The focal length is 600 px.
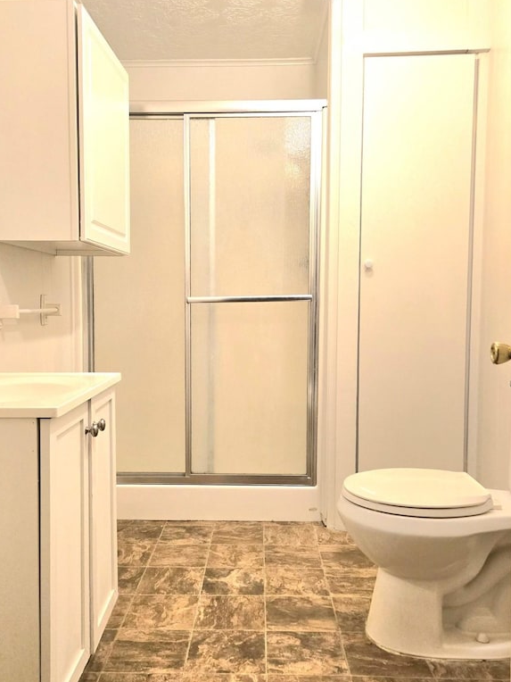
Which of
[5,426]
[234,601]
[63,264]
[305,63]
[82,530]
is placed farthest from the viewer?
[305,63]

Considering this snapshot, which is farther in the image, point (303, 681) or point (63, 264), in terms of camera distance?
point (63, 264)

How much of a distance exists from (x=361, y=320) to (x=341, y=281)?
0.20 metres

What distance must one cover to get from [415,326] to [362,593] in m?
1.18

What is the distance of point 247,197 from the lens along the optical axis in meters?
2.98

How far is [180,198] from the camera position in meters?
2.99

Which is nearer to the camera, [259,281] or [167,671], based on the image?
[167,671]

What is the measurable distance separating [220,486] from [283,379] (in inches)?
24.3

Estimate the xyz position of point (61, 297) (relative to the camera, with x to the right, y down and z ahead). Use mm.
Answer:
(-833, -185, 2576)

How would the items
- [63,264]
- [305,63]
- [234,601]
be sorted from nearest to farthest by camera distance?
[234,601], [63,264], [305,63]

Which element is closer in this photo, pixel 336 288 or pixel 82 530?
pixel 82 530

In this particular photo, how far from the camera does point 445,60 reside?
2.65m

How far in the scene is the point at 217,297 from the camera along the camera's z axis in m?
3.00

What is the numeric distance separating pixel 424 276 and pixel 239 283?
2.89 ft

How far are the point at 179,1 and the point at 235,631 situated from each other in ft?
8.61

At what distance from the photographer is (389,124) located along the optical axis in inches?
106

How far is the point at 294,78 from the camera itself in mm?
3421

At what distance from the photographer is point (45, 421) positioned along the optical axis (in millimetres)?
1255

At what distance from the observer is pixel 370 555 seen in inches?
71.5

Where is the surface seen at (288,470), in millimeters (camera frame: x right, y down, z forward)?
(165, 651, 3008)

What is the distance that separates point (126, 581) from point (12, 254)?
1257mm

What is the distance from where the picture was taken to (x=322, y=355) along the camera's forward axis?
9.44ft

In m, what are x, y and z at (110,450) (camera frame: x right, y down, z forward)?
(-0.43, 0.33, 1.78)
